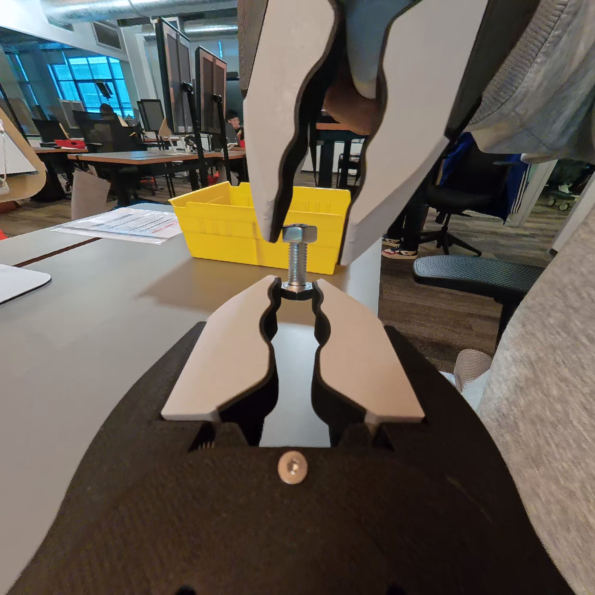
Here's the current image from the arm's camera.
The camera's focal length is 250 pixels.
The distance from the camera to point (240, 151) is 3.250 metres.
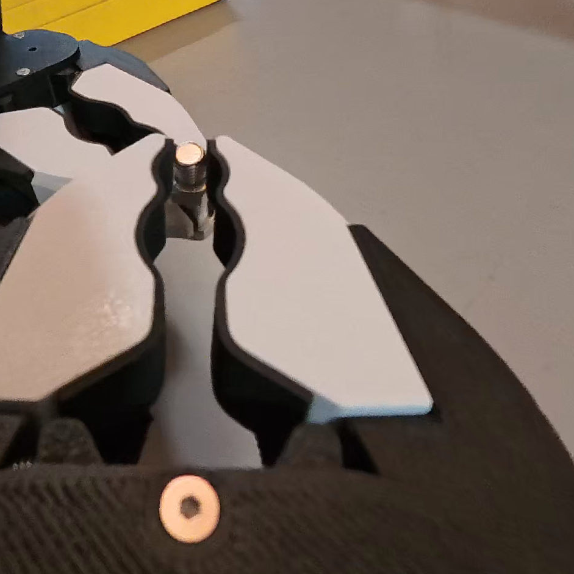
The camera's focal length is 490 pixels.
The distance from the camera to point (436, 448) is 0.071 metres.
